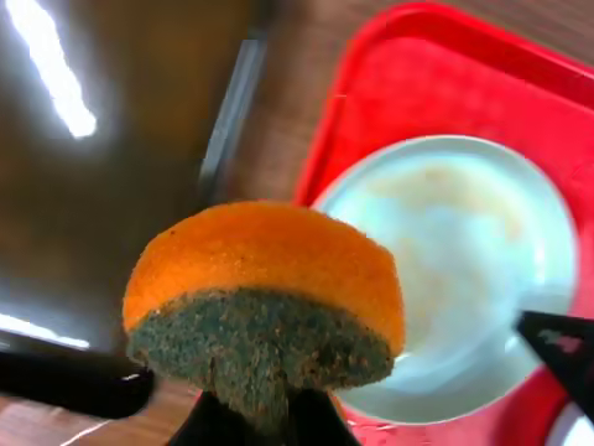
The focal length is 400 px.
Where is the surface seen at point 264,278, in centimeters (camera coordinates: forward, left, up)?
(6.7, 0.6, -0.9)

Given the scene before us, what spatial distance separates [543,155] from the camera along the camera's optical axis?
0.267 metres

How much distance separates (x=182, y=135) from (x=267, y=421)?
0.191 metres

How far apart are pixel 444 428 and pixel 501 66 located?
244mm

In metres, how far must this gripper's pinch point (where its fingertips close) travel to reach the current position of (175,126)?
0.170

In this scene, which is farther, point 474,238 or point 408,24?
point 474,238

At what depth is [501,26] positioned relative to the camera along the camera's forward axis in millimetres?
250

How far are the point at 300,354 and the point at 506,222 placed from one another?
0.242 metres

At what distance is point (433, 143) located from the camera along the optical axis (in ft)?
0.803

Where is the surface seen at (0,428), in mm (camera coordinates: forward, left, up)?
(241, 190, -131)

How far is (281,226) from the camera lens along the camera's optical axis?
0.073m

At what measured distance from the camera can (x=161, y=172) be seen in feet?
0.751

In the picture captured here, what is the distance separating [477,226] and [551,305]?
76 millimetres

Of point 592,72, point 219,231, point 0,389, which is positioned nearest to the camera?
point 219,231

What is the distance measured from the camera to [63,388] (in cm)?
22.3

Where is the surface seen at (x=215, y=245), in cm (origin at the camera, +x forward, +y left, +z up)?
(7.0, 1.4, -0.4)

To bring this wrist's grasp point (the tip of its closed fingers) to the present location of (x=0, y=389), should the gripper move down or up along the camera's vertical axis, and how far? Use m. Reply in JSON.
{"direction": "down", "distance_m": 0.058}

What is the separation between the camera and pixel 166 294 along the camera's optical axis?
0.069 meters

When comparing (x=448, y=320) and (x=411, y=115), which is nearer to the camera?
(x=411, y=115)

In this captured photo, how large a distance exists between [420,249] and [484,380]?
0.107 m

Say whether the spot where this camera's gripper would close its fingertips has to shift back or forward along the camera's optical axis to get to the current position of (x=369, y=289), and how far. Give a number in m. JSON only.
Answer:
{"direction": "back", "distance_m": 0.018}

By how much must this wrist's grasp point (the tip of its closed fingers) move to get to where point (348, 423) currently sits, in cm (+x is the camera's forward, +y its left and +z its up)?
(18.0, -4.3, -10.2)

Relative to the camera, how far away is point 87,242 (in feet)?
0.749

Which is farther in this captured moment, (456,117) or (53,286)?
(456,117)

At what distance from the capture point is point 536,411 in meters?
0.301

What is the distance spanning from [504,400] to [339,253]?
287 mm

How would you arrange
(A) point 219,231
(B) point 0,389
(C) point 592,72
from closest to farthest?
1. (A) point 219,231
2. (B) point 0,389
3. (C) point 592,72
